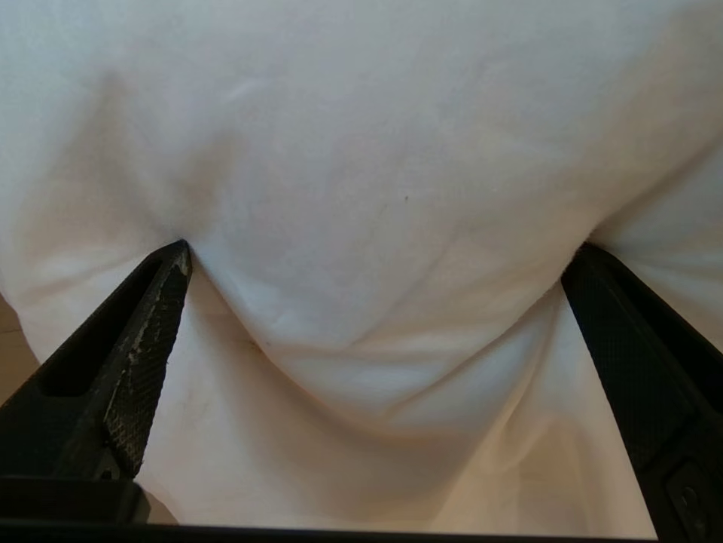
With point 283,302 set to zero depth, point 283,460 sits at 3.0 cm.
distance from point 283,302 to point 529,329 is roughly 6.6 cm
Along the camera's viewing axis, point 469,346 is 13.0 cm out.
Of point 87,262 and point 452,470, the one in front from the camera's view is point 87,262.
Point 452,470 lies at a distance from point 469,346 of about 5.0 cm.
Looking through the camera, point 498,405 is about 14.0 cm away.
From the viewpoint of this photo, point 529,329 is 13.3 cm away.
In the real scene, point 498,405 and point 87,262 are separated by 12.3 cm, point to point.
